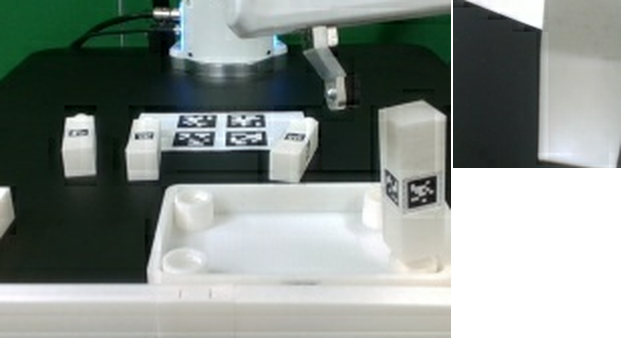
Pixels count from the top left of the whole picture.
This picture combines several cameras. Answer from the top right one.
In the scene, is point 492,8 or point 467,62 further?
point 467,62

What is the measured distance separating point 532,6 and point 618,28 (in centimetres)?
11.6

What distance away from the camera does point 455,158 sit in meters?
0.288

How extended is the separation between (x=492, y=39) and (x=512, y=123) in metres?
0.065

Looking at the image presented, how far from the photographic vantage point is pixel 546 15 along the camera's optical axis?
8.7cm

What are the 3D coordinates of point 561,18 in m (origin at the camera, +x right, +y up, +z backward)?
(0.009, 0.013, -0.086)

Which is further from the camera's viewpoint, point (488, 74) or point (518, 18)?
point (488, 74)

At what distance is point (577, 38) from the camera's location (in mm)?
81

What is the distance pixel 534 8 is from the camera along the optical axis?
0.193m

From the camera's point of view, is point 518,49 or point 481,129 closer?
point 518,49

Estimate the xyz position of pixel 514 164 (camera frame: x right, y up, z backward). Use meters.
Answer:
(-0.028, -0.056, -0.297)

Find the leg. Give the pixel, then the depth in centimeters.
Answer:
(586,62), 7.7 centimeters

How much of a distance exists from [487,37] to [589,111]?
0.544 feet

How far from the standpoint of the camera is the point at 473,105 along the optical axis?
0.856 ft

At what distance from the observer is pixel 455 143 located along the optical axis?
0.917 feet

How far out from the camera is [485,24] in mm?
227

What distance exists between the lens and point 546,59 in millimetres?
77
